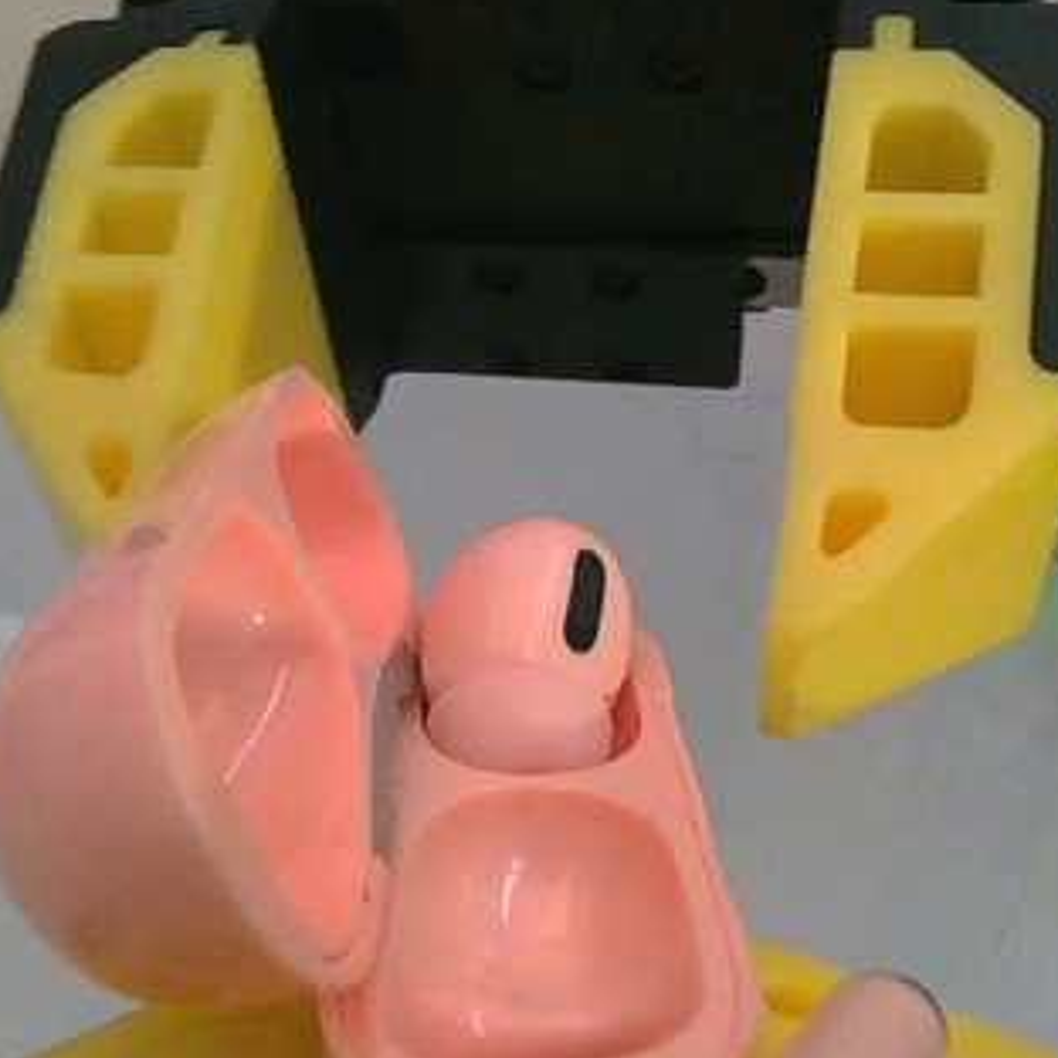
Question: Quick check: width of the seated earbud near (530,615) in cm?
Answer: 1.4 centimeters.

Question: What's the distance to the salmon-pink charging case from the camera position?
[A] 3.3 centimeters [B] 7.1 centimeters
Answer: [B]

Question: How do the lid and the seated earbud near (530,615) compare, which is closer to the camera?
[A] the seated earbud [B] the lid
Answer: [B]

